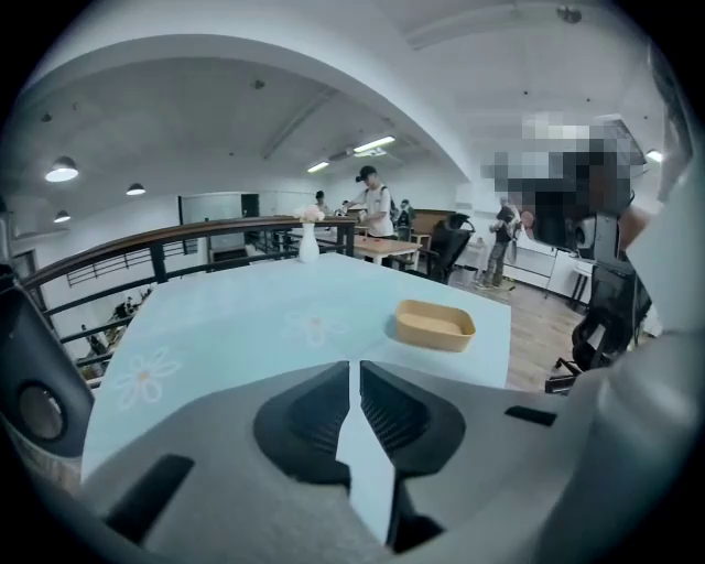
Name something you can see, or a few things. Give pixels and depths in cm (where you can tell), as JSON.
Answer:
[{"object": "dark railing", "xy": [197, 237]}, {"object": "white vase", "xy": [307, 239], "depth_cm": 79.6}]

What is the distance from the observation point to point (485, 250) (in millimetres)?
3166

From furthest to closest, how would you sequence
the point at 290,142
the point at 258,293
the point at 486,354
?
1. the point at 290,142
2. the point at 258,293
3. the point at 486,354

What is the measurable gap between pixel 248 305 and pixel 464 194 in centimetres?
454.9

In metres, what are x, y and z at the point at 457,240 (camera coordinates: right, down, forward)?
(0.781, -0.296, 1.089)

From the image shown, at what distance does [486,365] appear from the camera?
0.788 ft

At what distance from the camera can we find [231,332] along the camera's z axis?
12.08 inches

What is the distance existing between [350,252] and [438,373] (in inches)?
46.11

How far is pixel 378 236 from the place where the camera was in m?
2.238

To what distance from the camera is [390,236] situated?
224.4 centimetres

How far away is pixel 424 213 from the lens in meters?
4.230

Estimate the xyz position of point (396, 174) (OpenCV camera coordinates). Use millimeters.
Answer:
(1379, -3304, 4571)

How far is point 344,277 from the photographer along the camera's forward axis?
65.6 centimetres

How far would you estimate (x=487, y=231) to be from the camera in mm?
3138

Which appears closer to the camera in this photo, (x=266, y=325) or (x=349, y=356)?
(x=349, y=356)

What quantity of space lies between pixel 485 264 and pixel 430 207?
2.075m

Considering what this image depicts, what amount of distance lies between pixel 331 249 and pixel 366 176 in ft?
4.396

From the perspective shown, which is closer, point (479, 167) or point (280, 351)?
point (280, 351)
